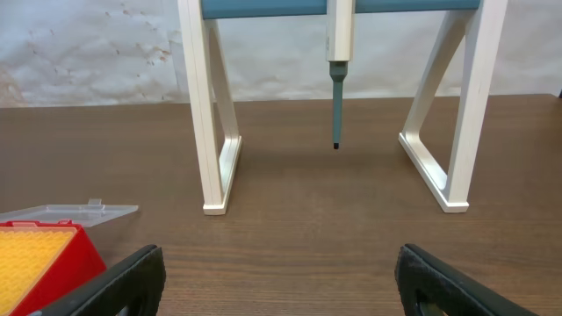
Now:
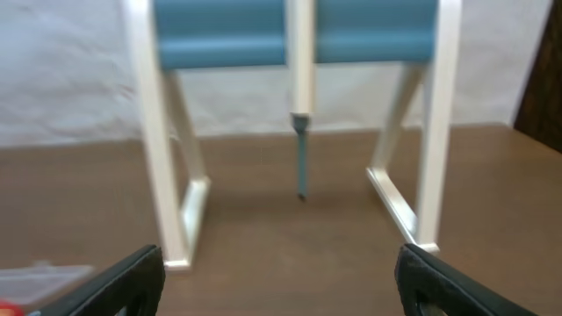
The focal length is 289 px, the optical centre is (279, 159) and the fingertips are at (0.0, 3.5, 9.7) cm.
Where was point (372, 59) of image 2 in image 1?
[416, 8]
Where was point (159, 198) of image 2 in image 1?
[200, 144]
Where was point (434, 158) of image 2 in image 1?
[473, 113]
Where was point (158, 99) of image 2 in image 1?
[202, 47]
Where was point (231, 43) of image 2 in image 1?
out of view
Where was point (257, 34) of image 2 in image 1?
out of view
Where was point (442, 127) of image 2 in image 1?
[484, 81]
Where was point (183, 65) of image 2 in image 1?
[224, 15]
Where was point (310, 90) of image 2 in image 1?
[351, 35]
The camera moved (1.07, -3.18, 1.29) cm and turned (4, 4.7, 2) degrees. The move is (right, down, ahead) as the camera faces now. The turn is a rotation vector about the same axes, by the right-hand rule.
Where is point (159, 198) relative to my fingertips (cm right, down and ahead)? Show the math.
Match in image 1: (200, 144)
Lens distortion: small
With the camera's turn undone = (200, 144) rotated by (-4, -4.7, -2) degrees = (174, 167)
Disparity in y = 167 - 198 = -31 px
Pixels from centre = 167 - 159 = 8 px
Depth = (focal length × move down - pixels from centre × move ahead) / disparity = (289 × (-3.18) - 8 × 1.29) / (-31) = (-919.02 - 10.32) / (-31) = -929.34 / (-31) = 30.0 cm
Right of the camera = (x - centre x) × depth / focal length = (159 - 279) × 30.0 / 289 = -12.5 cm
Down from the camera = (y - centre y) × depth / focal length = (198 - 159) × 30.0 / 289 = 4.0 cm
Offset = (right, down, depth) - fingertips = (-12.5, 4.0, 30.0) - (0.0, 3.5, 9.7) = (-12.5, 0.5, 20.3) cm
If I closed now, would that point be between the fingertips? no
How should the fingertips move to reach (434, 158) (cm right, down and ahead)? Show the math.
Match in image 1: (473, 113)
Lens distortion: small
With the camera's turn undone = (473, 113) rotated by (-4, -4.7, -2) degrees = (438, 129)
Disparity in y = 129 - 158 = -29 px
Pixels from centre = 129 - 159 = -30 px
Depth = (focal length × move down - pixels from centre × move ahead) / disparity = (289 × (-3.18) - (-30) × 1.29) / (-29) = (-919.02 - (-38.7)) / (-29) = -880.32 / (-29) = 30.4 cm
Right of the camera = (x - centre x) × depth / focal length = (434 - 279) × 30.4 / 289 = 16.3 cm
Down from the camera = (y - centre y) × depth / focal length = (158 - 159) × 30.4 / 289 = -0.1 cm
Offset = (right, down, depth) - fingertips = (16.3, -0.1, 30.4) - (0.0, 3.5, 9.7) = (16.3, -3.6, 20.7) cm
If I closed now, would that point be between the fingertips? no
